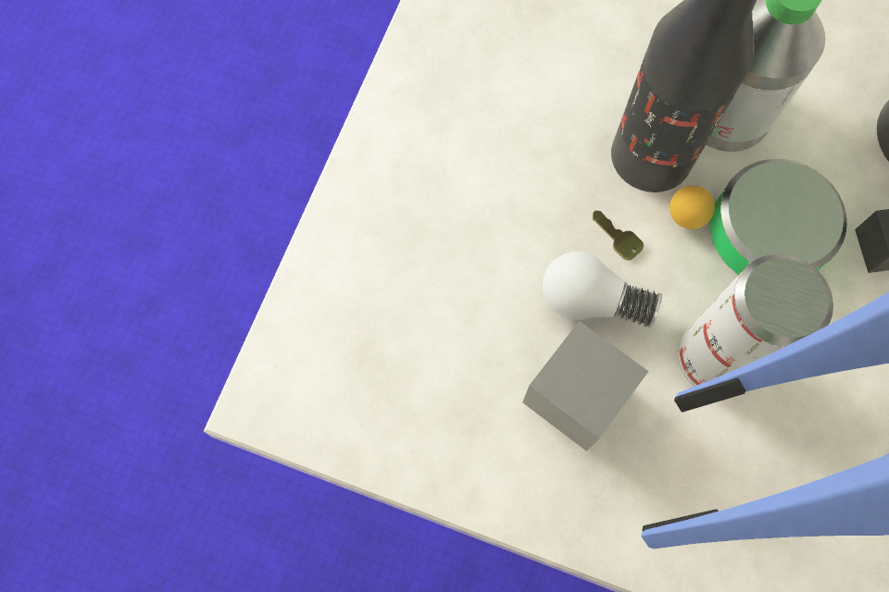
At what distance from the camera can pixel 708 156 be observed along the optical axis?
0.655 metres

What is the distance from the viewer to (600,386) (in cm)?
54.8

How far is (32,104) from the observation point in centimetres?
163.9

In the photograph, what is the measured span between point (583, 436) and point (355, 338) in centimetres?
16.9

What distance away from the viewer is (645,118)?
0.568 meters

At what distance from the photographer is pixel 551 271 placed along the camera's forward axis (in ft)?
1.934

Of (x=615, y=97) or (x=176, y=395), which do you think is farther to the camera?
(x=176, y=395)

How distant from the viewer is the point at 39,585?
137.6cm

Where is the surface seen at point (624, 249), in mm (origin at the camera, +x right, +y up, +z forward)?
(127, 33, 628)

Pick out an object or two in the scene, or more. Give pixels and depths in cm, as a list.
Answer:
- key (619,237): 63.1 cm
- can (756,317): 47.6 cm

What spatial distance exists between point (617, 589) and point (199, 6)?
4.839 ft

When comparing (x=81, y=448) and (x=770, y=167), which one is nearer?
(x=770, y=167)

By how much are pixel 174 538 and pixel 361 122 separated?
962mm

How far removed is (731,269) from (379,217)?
251 mm

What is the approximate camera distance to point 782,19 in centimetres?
53.7

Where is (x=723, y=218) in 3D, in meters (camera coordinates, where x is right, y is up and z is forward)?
(0.189, 0.052, 0.605)

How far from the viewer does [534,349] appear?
610mm
